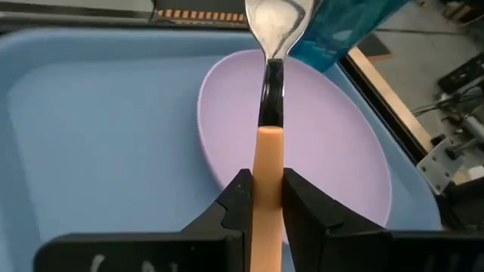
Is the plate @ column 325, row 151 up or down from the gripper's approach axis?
down
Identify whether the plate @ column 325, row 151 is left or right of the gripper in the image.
right
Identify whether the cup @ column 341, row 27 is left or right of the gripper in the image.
right
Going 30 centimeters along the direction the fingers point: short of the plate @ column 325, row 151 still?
nope
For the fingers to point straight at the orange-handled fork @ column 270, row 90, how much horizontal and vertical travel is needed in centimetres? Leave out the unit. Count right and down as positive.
(0.1, -3.9)
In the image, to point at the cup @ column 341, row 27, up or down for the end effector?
up
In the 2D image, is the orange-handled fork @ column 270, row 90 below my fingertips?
nope
